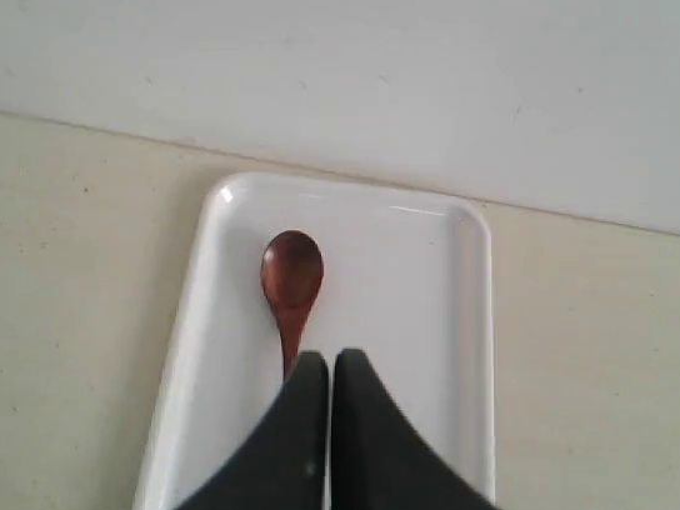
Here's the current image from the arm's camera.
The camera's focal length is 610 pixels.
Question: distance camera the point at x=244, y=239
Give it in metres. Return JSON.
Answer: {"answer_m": 0.40}

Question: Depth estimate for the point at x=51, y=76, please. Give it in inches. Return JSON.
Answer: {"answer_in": 16}

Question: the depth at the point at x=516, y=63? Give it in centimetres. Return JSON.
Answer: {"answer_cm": 31}

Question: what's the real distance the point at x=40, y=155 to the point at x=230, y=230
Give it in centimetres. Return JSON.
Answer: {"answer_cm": 14}

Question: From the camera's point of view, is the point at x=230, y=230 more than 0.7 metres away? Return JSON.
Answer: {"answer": false}

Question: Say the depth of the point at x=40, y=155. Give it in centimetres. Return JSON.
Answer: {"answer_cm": 41}

